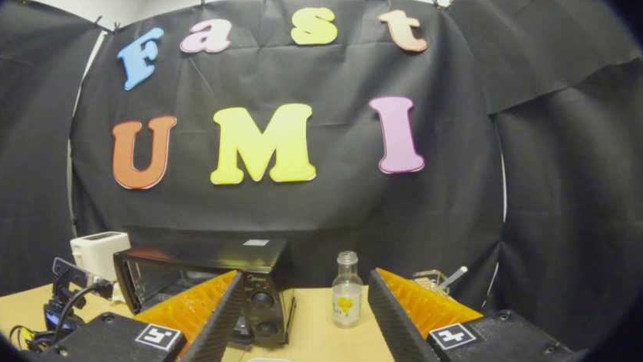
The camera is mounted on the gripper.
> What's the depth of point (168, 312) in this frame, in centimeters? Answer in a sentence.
The estimated depth of point (168, 312) from the camera is 8.3 cm.
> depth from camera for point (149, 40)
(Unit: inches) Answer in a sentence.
The camera is separated from point (149, 40) by 30.7 in.
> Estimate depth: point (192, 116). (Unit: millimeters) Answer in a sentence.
Point (192, 116) has a depth from the camera of 816 mm.
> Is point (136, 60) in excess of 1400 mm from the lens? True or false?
False
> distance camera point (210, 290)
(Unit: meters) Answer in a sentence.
Point (210, 290) is at a depth of 0.117 m.
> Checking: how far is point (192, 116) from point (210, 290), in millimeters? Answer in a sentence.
The real-world distance between point (192, 116) and point (210, 290) is approximately 887 mm.
